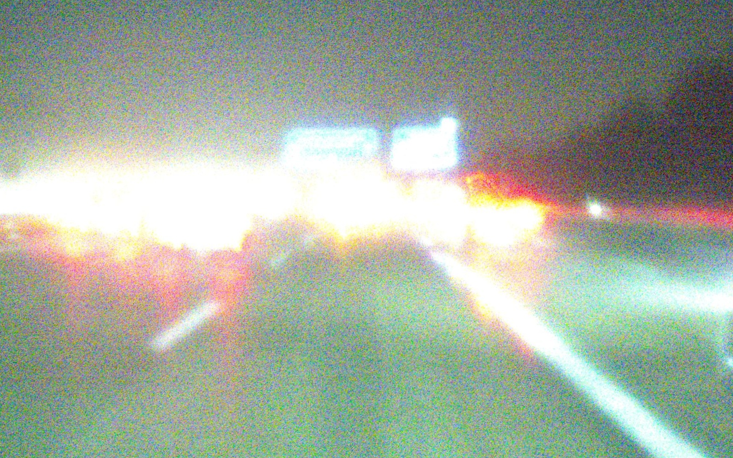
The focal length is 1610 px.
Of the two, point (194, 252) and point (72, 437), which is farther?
point (194, 252)

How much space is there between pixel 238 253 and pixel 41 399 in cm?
2087

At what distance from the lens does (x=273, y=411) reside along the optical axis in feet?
36.3

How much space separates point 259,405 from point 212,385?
3.27 feet

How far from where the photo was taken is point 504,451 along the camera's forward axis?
31.3 ft

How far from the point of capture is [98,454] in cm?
928

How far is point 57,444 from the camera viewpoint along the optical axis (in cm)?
966

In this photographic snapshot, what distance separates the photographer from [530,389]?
12185mm

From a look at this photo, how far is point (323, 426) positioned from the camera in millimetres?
10291

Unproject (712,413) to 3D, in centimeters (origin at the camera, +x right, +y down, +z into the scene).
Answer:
(236, 125, 1100)

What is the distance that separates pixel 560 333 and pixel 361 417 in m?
6.18

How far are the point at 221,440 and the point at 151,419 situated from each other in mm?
875

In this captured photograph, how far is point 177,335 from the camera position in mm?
16600

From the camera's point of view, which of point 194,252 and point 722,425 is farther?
point 194,252

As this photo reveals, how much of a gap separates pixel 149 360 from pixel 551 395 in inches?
162

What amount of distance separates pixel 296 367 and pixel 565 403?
10.6 ft

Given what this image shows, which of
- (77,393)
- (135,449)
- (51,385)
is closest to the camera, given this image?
(135,449)

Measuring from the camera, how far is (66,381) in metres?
12.6

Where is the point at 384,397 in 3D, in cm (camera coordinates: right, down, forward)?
(13, 122, 1172)

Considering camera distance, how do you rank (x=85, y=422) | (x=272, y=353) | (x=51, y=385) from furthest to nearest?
1. (x=272, y=353)
2. (x=51, y=385)
3. (x=85, y=422)

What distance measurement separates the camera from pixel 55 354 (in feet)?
48.4

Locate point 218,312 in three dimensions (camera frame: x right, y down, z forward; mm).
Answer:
(-1856, 1044, 20211)

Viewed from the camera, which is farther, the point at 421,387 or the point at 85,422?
the point at 421,387
